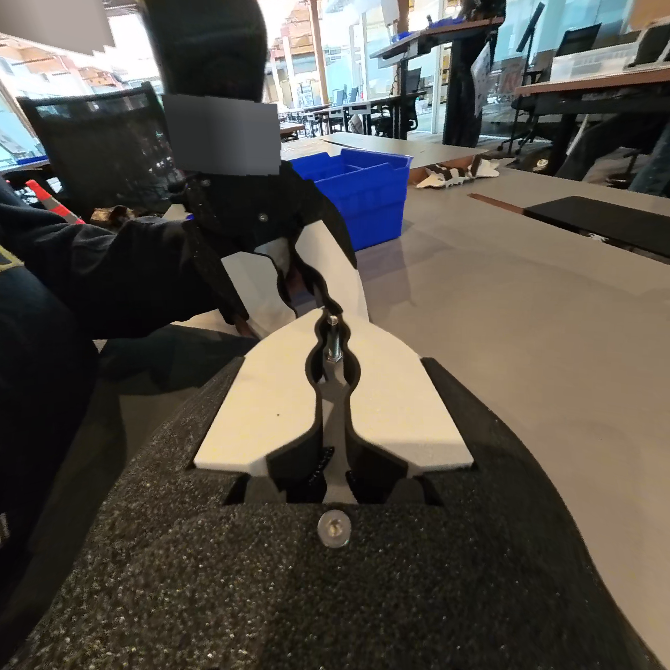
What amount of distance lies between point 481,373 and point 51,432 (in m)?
0.311

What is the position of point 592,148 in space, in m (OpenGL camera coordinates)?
(1.492, 1.081, -1.630)

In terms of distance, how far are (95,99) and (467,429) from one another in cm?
162.5

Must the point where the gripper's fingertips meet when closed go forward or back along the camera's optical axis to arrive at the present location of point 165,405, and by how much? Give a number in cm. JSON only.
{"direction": "forward", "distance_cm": 8.7}

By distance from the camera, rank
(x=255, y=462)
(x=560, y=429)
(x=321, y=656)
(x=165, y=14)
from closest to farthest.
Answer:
(x=321, y=656), (x=255, y=462), (x=165, y=14), (x=560, y=429)

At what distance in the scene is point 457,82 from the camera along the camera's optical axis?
8.611ft

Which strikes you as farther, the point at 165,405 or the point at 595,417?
the point at 165,405

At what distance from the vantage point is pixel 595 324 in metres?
0.234

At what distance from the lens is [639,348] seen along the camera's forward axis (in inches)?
8.19

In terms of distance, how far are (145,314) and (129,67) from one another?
678.7 centimetres

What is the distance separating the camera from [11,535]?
15.5 cm

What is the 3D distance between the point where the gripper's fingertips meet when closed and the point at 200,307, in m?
0.177

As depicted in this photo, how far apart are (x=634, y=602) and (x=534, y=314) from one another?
0.642ft

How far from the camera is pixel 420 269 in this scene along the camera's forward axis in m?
0.342

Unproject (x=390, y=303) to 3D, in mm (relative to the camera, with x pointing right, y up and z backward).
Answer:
(59, 33, -297)

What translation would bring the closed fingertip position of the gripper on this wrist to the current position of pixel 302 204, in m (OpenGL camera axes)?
(-0.021, 0.074, -0.038)

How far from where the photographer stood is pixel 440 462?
0.063 meters

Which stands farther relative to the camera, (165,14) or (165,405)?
(165,405)

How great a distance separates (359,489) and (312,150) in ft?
4.099

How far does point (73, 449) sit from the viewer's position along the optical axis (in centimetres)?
21.0

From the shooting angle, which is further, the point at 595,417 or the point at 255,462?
the point at 595,417

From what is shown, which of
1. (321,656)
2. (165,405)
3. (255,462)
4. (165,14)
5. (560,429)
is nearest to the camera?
(321,656)

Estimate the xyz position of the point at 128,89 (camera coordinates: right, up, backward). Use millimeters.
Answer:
(-797, 948, -1087)

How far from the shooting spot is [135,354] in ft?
0.946

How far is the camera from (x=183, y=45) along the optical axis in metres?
0.099

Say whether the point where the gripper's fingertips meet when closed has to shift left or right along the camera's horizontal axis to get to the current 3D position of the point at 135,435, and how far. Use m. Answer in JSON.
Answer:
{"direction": "left", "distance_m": 0.150}

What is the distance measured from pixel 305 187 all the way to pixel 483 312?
0.193 meters
